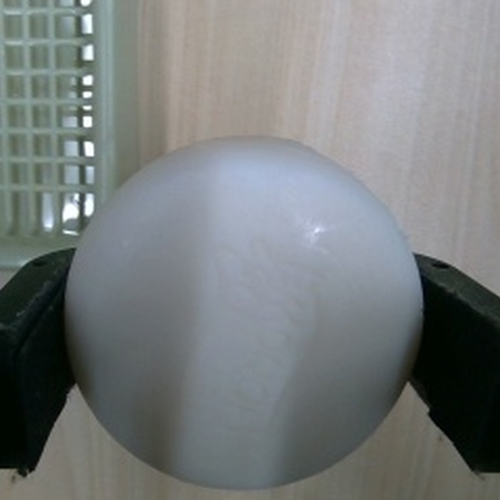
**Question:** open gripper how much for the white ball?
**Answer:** 6.2 cm

